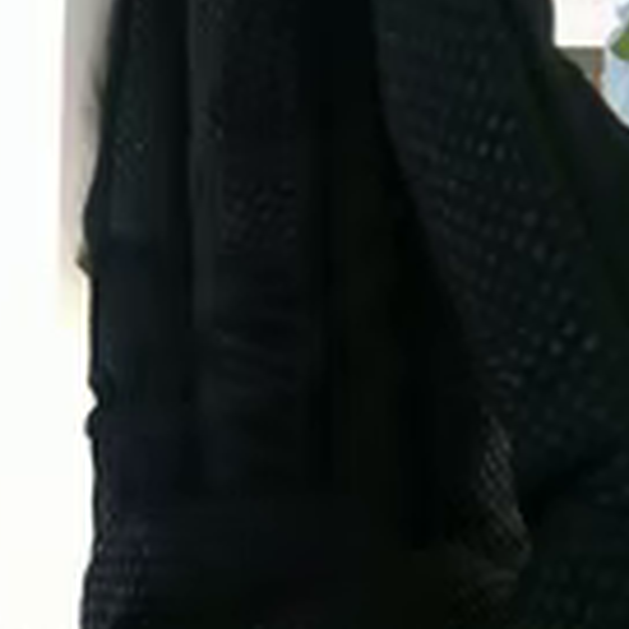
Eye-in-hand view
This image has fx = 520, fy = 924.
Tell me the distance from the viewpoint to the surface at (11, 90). I'd say 252 centimeters.
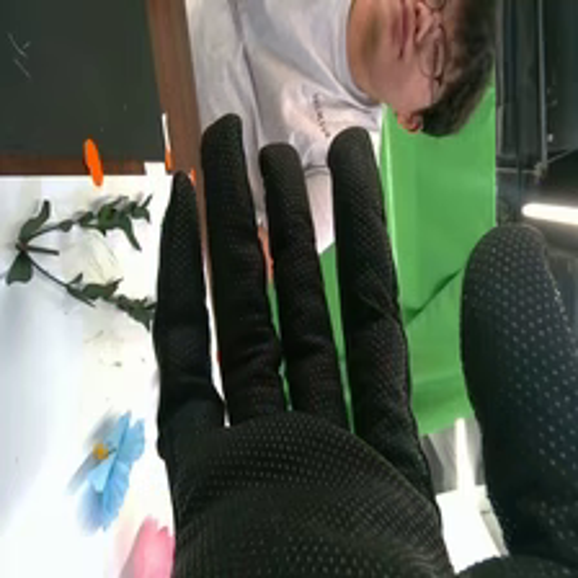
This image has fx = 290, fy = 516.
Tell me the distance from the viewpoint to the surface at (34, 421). I'd say 16 centimeters.
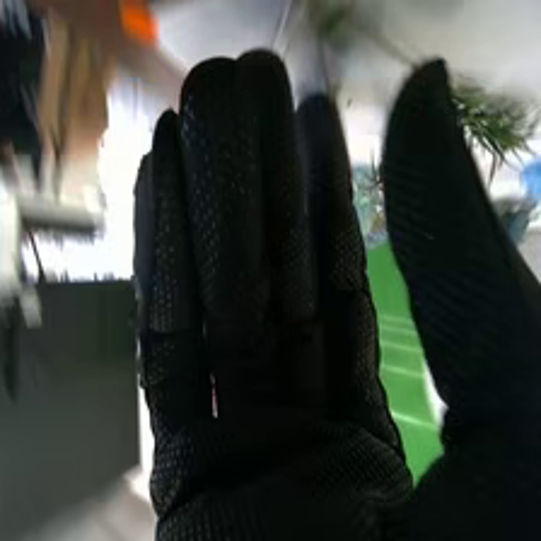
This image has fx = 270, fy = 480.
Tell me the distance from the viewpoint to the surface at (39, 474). I'd say 63 centimeters.
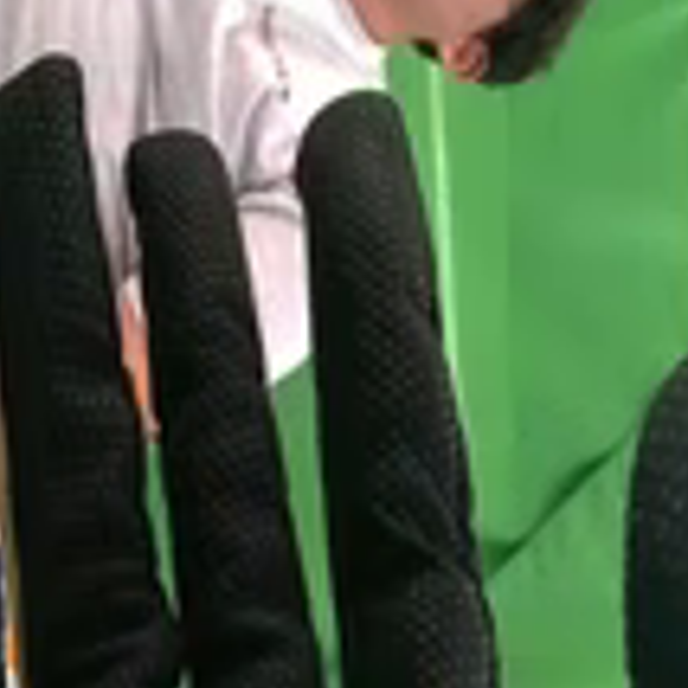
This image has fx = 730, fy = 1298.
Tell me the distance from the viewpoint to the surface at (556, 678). I'd say 144 centimeters.
